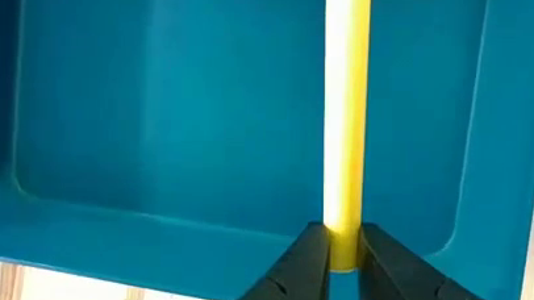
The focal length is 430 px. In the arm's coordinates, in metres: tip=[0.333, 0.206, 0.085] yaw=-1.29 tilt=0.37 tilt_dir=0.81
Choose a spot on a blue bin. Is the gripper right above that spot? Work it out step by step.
Blue bin: at (104, 53)
Spot straight below the gripper: (371, 204)
Gap right in the image ≈ -0.137 m
Gap up in the image ≈ 0.077 m
Image right, in the arm's axes = (cos(yaw), sin(yaw)) = (cos(-1.29), sin(-1.29)) = (0.277, -0.961)
Image up, in the arm's axes = (-sin(yaw), cos(yaw)) = (0.961, 0.277)
Move = gap right × image right + gap up × image up = -0.137 × (0.277, -0.961) + 0.077 × (0.961, 0.277) = (0.036, 0.153) m
New position = tip + move = (0.333, 0.206) + (0.036, 0.153) = (0.369, 0.359) m
Distance to move = √(0.036² + 0.153²) = 0.157 m
Lined up (within 0.02 m)? 0.157 ≥ 0.02, so no
